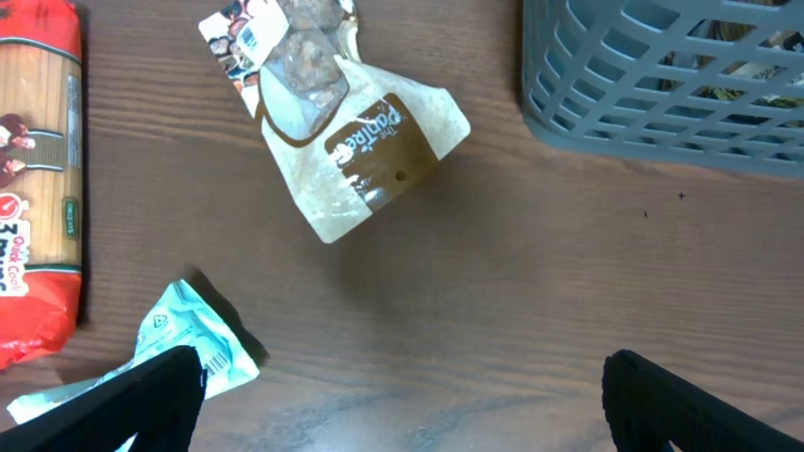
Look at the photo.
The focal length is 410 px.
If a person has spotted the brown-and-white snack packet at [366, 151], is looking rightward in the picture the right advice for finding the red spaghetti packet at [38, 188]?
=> no
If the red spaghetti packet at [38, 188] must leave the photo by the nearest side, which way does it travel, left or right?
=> left
